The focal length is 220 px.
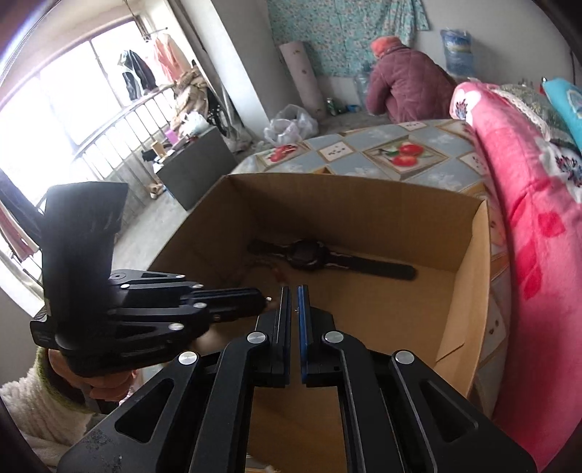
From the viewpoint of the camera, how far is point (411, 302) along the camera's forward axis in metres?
0.199

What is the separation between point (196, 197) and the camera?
1555 millimetres

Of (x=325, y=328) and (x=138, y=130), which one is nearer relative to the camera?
(x=325, y=328)

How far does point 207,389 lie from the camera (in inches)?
2.30

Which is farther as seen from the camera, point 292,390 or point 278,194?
point 278,194

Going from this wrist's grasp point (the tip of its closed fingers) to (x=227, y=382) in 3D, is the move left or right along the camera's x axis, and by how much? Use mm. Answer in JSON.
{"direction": "left", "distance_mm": 21}

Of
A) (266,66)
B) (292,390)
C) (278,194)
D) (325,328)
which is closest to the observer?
(325,328)

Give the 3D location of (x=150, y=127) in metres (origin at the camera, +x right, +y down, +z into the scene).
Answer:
(-1.663, -1.270, 1.897)

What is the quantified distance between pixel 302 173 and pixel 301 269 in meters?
0.117

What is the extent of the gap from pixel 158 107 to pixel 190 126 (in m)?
1.010

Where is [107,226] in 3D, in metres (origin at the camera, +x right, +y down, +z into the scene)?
(-0.127, -0.009, 0.109)

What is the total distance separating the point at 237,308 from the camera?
0.442ft

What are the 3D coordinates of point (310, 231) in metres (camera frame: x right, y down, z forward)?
(0.017, -0.011, 0.279)

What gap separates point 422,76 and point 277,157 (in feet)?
3.004

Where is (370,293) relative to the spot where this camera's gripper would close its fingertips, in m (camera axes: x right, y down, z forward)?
(0.077, 0.021, 0.094)

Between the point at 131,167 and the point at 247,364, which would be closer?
the point at 247,364

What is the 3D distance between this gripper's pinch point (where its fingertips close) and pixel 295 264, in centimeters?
14.3

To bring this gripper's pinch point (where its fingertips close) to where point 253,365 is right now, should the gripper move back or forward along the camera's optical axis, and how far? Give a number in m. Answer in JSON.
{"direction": "back", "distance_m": 0.063}

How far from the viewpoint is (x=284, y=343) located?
7.7cm

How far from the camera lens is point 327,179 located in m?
0.202

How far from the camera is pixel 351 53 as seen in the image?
4.404 ft

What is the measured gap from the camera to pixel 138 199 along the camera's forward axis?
2028 mm

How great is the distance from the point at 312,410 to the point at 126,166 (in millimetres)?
2675

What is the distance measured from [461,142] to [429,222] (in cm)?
30.9

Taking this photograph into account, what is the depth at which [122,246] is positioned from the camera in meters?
1.711

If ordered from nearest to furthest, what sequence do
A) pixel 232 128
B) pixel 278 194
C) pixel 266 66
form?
pixel 278 194
pixel 266 66
pixel 232 128

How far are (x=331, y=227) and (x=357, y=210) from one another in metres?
0.047
